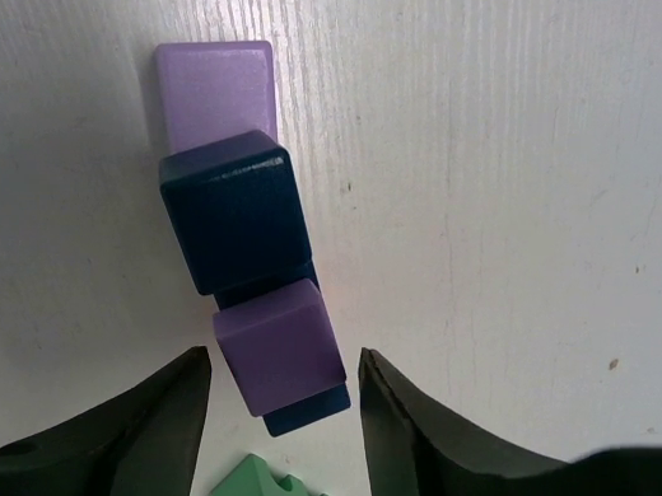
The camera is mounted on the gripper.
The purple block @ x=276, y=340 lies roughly 19 mm from the fingertips.
